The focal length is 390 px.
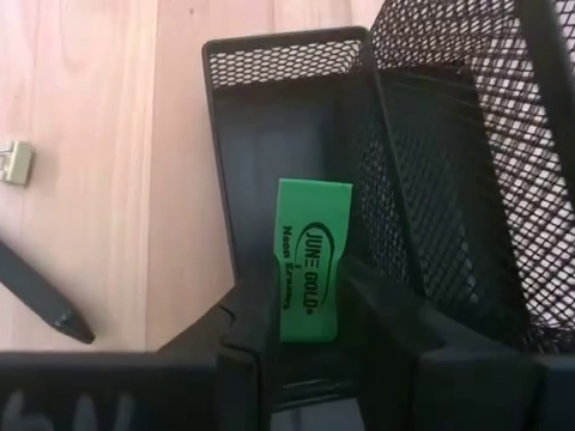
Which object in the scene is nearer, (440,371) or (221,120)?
(440,371)

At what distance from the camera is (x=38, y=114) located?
5.71 inches

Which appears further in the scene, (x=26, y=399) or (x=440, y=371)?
(x=440, y=371)

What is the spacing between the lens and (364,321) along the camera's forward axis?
80 mm

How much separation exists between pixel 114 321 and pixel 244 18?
0.433 feet

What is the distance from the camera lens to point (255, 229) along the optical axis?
147mm

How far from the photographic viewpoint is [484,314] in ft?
0.460

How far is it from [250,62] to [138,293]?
9.6 cm

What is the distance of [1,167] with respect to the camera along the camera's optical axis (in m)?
0.140

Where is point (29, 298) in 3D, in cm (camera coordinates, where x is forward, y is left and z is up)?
(13.0, 9.0, -2.9)

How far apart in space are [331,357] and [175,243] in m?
0.070

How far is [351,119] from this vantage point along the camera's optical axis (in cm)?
14.6

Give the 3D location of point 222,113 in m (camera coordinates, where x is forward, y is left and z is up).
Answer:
(0.152, 0.026, 0.040)

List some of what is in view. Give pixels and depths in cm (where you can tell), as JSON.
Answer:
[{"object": "bright green eraser", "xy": [313, 259], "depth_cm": 9.9}, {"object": "black mesh organizer", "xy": [455, 156]}]

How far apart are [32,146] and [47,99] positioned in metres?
0.020

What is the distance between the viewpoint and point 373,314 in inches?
2.97

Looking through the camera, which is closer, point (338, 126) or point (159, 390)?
point (159, 390)

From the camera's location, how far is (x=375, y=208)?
0.455 feet
